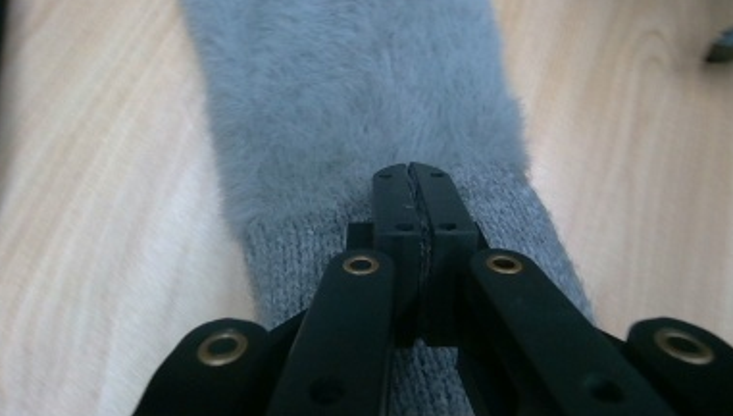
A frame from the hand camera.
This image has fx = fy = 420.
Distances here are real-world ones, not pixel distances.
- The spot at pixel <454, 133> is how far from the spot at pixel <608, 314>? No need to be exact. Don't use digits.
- seven centimetres
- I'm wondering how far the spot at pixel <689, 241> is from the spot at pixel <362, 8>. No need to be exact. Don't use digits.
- fourteen centimetres
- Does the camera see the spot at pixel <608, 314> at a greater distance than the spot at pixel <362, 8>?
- no
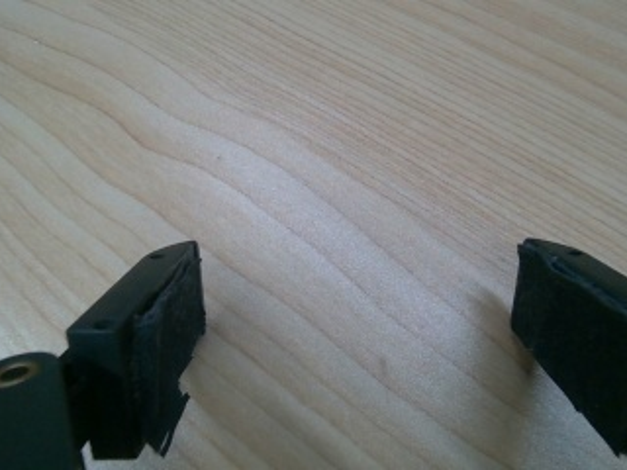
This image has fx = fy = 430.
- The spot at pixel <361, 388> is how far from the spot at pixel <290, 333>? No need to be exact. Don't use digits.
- two centimetres
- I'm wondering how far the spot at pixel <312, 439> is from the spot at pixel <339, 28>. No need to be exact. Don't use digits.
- fourteen centimetres
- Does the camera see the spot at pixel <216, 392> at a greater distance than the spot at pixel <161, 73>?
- no
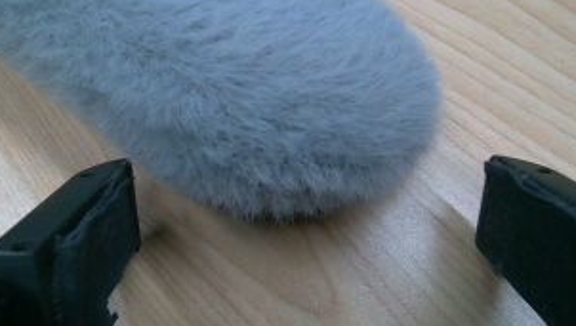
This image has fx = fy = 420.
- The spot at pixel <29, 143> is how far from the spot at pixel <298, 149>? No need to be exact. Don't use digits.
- eight centimetres
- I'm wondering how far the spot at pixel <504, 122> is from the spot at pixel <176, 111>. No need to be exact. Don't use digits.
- nine centimetres
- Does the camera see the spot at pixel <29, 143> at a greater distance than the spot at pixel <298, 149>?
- yes
